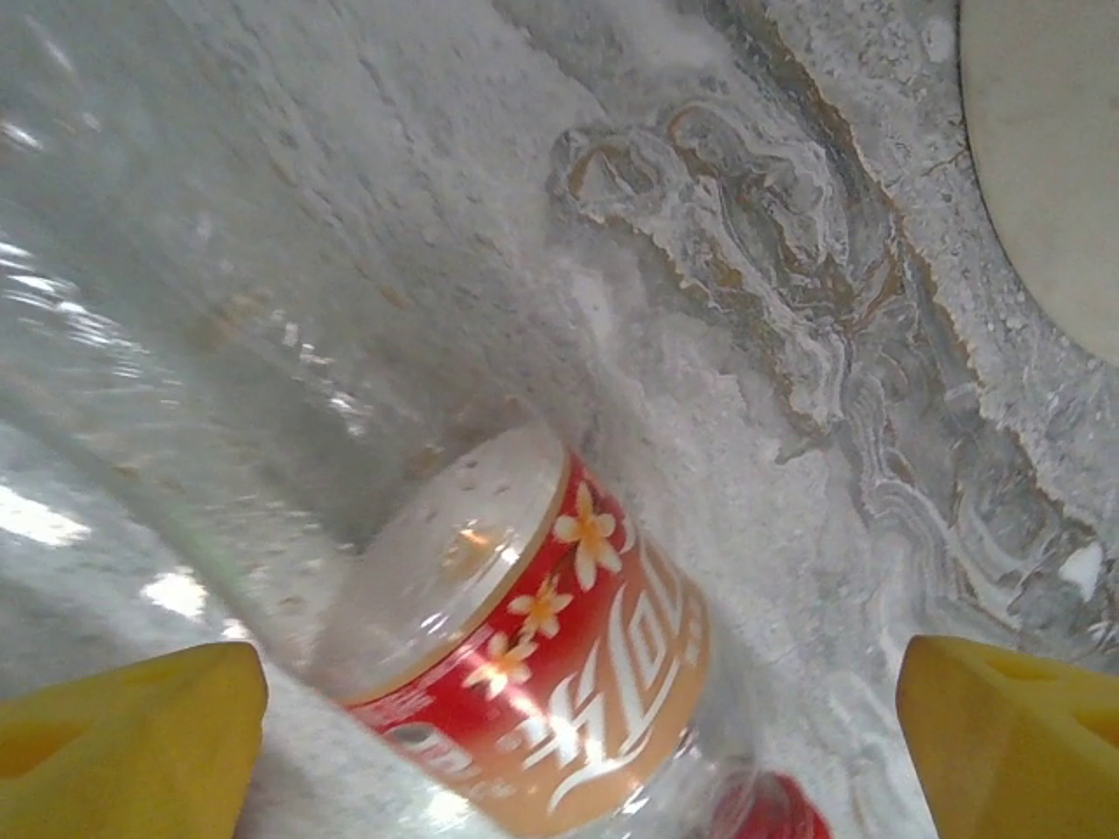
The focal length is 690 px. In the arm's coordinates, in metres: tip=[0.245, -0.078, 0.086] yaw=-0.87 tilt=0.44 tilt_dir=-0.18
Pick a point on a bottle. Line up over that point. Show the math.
Bottle: pixel (413, 546)
Going straight down, the gripper lands at: (550, 638)
Offset right in the image ≈ -0.017 m
Offset up in the image ≈ 0.008 m
Image right, in the arm's axes = (cos(yaw), sin(yaw)) = (cos(-0.87), sin(-0.87)) = (0.645, -0.764)
Image up, in the arm's axes = (-sin(yaw), cos(yaw)) = (0.764, 0.645)
Move = offset right · image right + offset up · image up = -0.017 · (0.645, -0.764) + 0.008 · (0.764, 0.645) = (-0.005, 0.018) m
Target = tip + move = (0.245, -0.078) + (-0.005, 0.018) = (0.240, -0.060) m
Distance to move = √((-0.005)² + 0.018²) = 0.019 m
Lined up already (within 0.02 m)? 0.019 < 0.02, so yes
